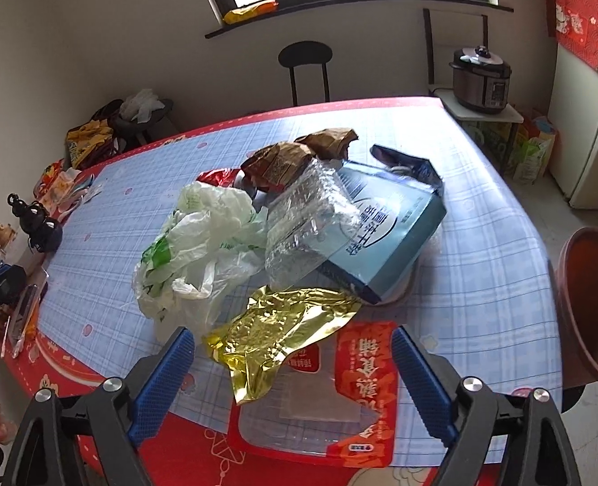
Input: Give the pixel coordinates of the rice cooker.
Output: column 480, row 75
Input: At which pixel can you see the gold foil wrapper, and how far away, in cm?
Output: column 278, row 331, 23 cm
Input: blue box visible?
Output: Yes.
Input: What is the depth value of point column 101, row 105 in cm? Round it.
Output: The distance from the camera to point column 101, row 105 is 118 cm.
